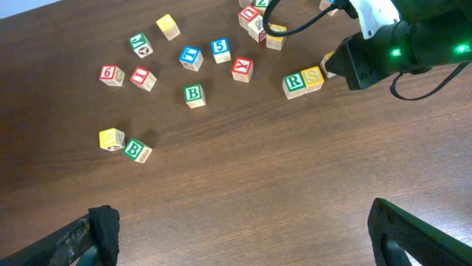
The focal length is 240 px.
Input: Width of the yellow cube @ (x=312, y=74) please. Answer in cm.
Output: 3.0
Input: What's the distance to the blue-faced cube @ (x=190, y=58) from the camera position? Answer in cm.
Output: 43.7
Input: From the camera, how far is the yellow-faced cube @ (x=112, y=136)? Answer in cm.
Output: 41.5
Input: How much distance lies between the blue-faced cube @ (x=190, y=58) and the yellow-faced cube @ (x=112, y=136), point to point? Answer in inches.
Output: 7.7
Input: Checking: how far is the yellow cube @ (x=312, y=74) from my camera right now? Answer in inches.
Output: 15.6
